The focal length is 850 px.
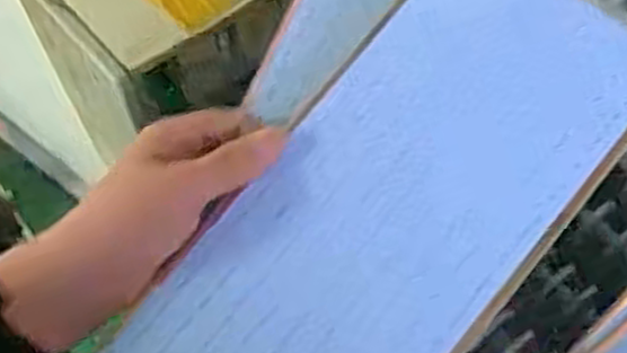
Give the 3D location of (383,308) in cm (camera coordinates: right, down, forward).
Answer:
(3.8, 7.0, 44.4)

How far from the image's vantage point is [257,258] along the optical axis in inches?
18.29

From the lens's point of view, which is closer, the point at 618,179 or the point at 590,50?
the point at 590,50

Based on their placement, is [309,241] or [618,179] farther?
[618,179]

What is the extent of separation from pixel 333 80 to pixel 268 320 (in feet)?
0.455

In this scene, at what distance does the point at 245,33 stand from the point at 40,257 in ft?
0.739

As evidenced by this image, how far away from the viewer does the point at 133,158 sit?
469 mm

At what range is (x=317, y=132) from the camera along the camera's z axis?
18.64 inches

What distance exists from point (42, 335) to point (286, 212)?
14.1 cm

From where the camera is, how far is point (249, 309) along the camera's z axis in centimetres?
45.6

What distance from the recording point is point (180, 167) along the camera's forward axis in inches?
18.20

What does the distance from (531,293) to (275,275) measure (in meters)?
0.176

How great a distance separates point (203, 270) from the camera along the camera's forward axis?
46.5 centimetres

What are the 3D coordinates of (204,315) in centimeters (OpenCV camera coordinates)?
(-5.7, 7.5, 45.8)

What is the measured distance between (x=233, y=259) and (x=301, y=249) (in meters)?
0.037

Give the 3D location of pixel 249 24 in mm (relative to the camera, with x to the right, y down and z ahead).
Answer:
(-42, -104, 602)

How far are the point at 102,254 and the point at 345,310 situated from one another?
0.131 m

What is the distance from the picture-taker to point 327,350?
1.448 feet

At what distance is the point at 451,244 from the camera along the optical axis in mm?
446

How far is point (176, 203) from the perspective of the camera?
1.521ft
